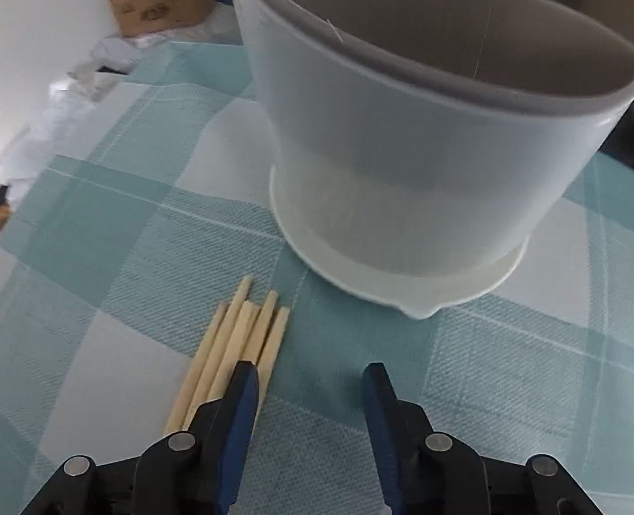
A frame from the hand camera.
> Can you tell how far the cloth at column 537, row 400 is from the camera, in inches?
around 4.6 in
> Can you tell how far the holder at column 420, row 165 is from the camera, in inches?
around 2.6 in
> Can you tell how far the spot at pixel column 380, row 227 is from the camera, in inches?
around 3.7 in
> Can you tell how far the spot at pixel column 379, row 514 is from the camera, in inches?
around 4.0 in
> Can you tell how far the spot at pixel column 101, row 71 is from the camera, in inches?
around 32.5 in
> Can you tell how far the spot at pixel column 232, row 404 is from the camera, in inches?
around 3.6 in
